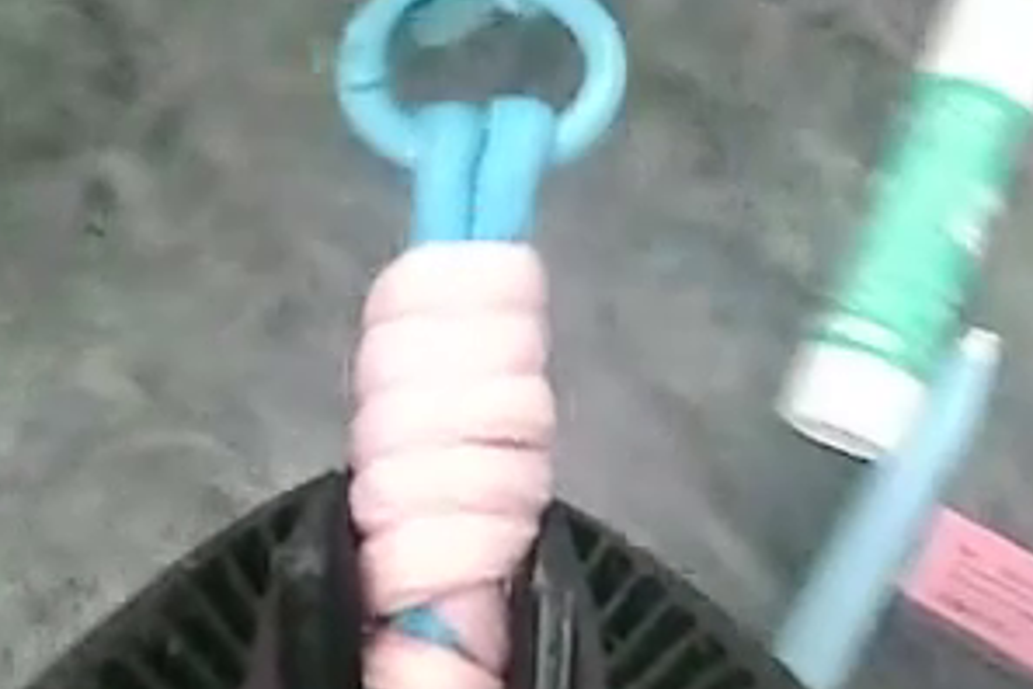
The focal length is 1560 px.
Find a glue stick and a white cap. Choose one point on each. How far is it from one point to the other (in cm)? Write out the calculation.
Glue stick: pixel (888, 321), depth ≈ 23.9 cm
White cap: pixel (1006, 26), depth ≈ 25.0 cm
Offset in the image plane ≈ 5.1 cm
Depth offset = 25.0 - 23.9 = 1.1 cm
Straight-line distance = √(offset in the image plane² + depth offset²) = √(5.1² + 1.1²) = 5.2 cm
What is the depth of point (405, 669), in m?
0.129
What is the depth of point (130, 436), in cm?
22.9
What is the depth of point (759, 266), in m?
0.254
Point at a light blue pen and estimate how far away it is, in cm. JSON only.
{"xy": [881, 530], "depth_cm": 24.4}
